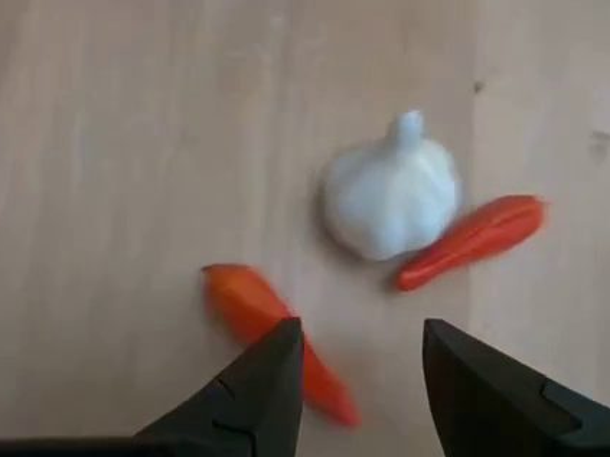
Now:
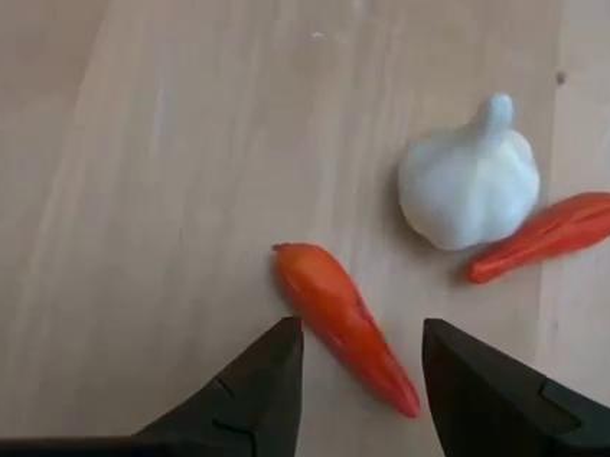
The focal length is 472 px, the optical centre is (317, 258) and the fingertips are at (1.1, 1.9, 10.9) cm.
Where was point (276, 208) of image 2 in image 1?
[203, 229]
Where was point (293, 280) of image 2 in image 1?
[224, 300]
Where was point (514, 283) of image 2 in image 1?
[442, 288]
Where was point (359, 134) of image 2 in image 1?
[284, 150]
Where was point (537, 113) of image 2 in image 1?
[456, 121]
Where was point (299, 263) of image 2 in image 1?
[229, 283]
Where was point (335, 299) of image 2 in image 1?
[267, 316]
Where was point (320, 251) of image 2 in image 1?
[250, 270]
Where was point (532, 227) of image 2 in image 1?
[455, 232]
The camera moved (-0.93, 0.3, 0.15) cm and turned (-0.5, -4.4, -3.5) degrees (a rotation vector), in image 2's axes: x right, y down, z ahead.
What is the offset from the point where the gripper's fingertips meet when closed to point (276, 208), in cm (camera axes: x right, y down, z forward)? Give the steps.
In image 1: (203, 229)
Lens distortion: small
Corrected for the turn = (203, 229) rotated by (0.5, 4.4, 3.5) degrees = (243, 220)
Disparity in x = 243 − 276 = -33 px
Pixels from centre = 243 − 317 = -74 px
Depth = (focal length × move right − pixels from centre × move ahead) ÷ disparity = (472 × (-0.93) − (-74) × 0.15) ÷ (-33) = (-438.96 − (-11.1)) ÷ (-33) = -427.86 ÷ (-33) = 13.0 cm
Right of the camera = (x − centre x) × depth ÷ focal length = (276 − 317) × 13.0 ÷ 472 = -1.1 cm
Down from the camera = (y − centre y) × depth ÷ focal length = (208 − 258) × 13.0 ÷ 472 = -1.4 cm
From the fingertips = (right, down, depth) − fingertips = (-1.1, -1.4, 13.0) − (1.1, 1.9, 10.9) = (-2.2, -3.3, 2.1) cm
Between the fingers? no
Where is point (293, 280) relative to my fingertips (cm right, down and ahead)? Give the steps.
In image 1: (224, 300)
Lens distortion: small
Corrected for the turn = (224, 300) rotated by (0.5, 4.4, 3.5) degrees = (259, 291)
Disparity in x = 259 − 293 = -34 px
Pixels from centre = 259 − 317 = -58 px
Depth = (focal length × move right − pixels from centre × move ahead) ÷ disparity = (472 × (-0.93) − (-58) × 0.15) ÷ (-34) = (-438.96 − (-8.7)) ÷ (-34) = -430.26 ÷ (-34) = 12.7 cm
Right of the camera = (x − centre x) × depth ÷ focal length = (293 − 317) × 12.7 ÷ 472 = -0.6 cm
Down from the camera = (y − centre y) × depth ÷ focal length = (280 − 258) × 12.7 ÷ 472 = 0.6 cm
From the fingertips = (right, down, depth) − fingertips = (-0.6, 0.6, 12.7) − (1.1, 1.9, 10.9) = (-1.7, -1.3, 1.8) cm
Between the fingers? no
